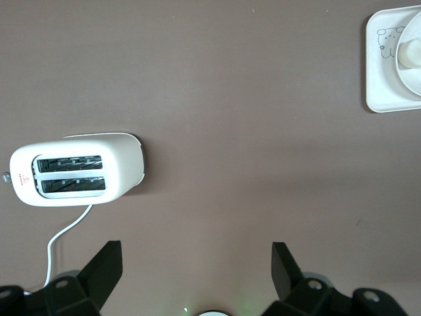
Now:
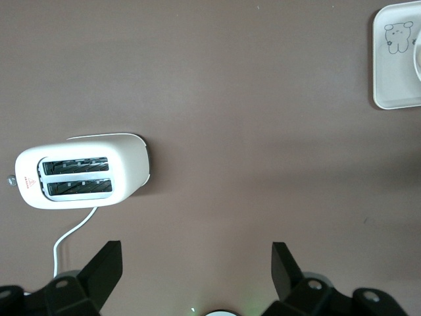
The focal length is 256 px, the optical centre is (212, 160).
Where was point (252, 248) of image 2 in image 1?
[245, 249]
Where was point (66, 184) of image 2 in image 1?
[61, 181]
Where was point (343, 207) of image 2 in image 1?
[336, 209]
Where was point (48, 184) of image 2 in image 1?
[42, 181]
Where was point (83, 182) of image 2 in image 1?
[78, 180]
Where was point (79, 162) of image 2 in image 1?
[74, 160]
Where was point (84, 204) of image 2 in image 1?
[78, 202]
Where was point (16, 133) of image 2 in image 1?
[12, 131]
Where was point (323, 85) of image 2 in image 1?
[317, 88]
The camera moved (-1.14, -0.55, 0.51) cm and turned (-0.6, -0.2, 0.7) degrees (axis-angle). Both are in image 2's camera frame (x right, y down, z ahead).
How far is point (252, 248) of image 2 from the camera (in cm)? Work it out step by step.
Match in image 1: (245, 249)
Lens distortion: small
With the camera's turn undone = (245, 249) rotated by (0.6, 0.2, -0.7) degrees = (247, 246)
Shift in x = 247 − 252 = -5 px, too small to triangulate
Estimated depth ≈ 66.6 cm
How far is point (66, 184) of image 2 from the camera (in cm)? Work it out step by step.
Match in image 1: (61, 181)
Lens distortion: small
With the camera's turn undone = (61, 181) rotated by (0.6, 0.2, -0.7) degrees = (63, 180)
Shift in y = 180 − 184 = -4 px, too small to triangulate
Estimated depth ≈ 52.6 cm
